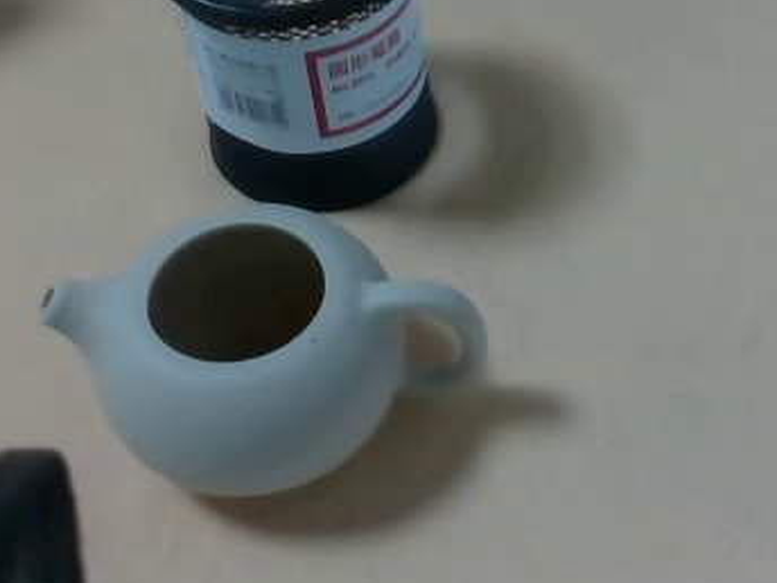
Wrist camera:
From the image, the width of the teapot is estimated at 84 mm.
The teapot sits 369 mm from the camera.
